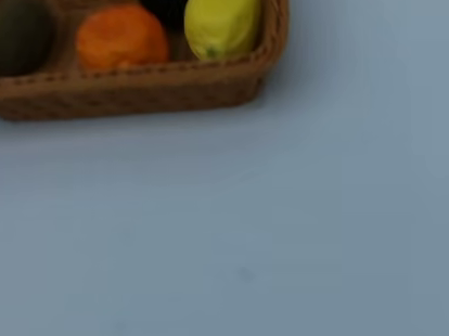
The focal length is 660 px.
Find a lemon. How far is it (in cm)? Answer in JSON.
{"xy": [222, 9], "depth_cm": 52.7}
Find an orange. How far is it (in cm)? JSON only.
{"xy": [122, 36], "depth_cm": 53.3}
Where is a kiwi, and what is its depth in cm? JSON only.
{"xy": [17, 34], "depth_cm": 58.5}
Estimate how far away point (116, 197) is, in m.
0.509
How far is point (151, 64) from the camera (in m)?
0.542
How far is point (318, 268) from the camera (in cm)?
45.4
